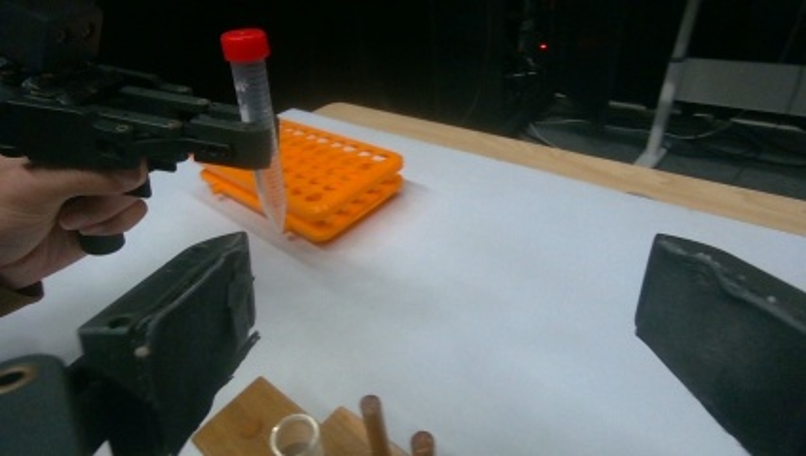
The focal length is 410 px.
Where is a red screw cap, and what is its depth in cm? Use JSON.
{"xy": [244, 42], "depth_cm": 20.1}
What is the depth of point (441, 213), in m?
0.416
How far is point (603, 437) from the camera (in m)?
0.228
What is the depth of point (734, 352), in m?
0.068
